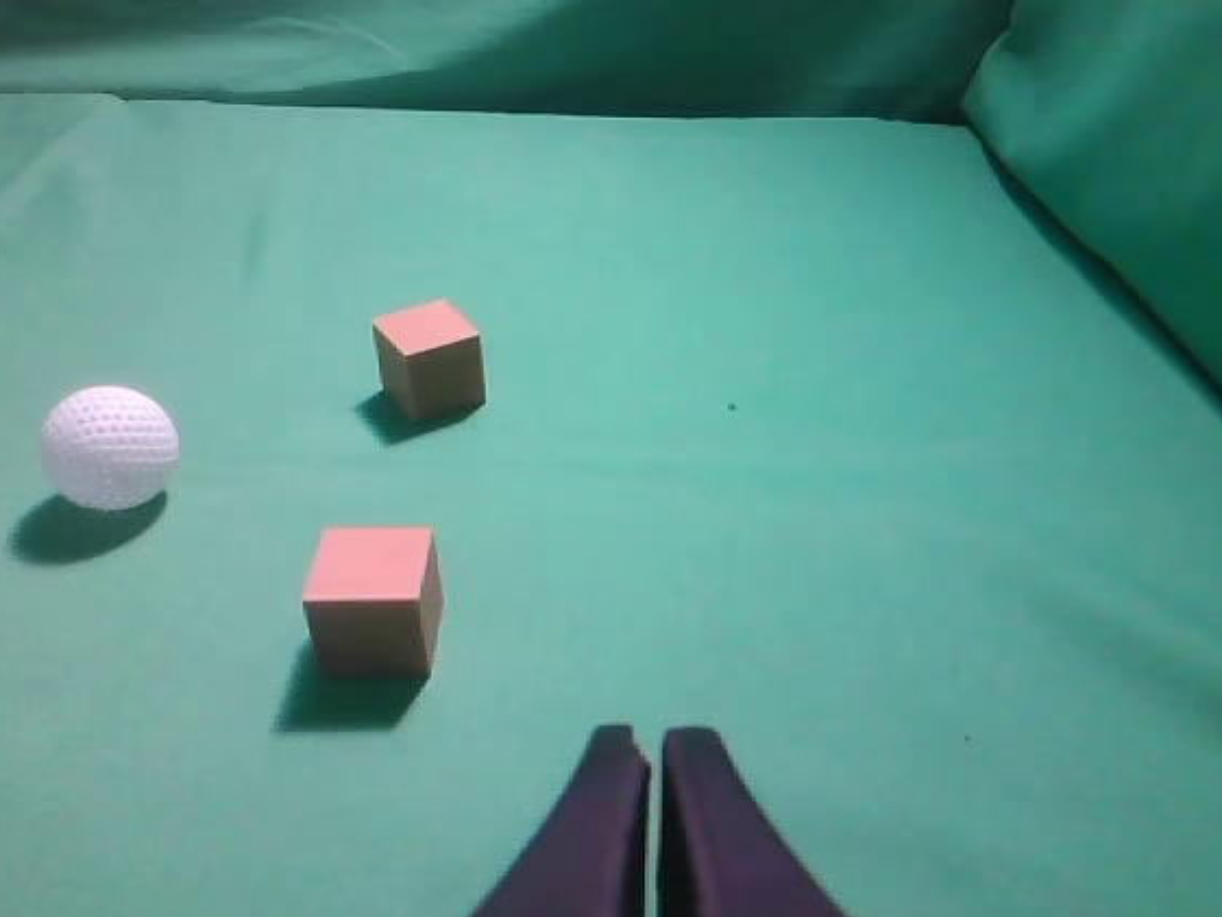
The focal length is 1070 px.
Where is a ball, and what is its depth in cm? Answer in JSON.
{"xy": [110, 447], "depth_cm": 31.5}
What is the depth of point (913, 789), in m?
0.267
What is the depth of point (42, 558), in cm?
32.6
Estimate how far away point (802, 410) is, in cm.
40.1
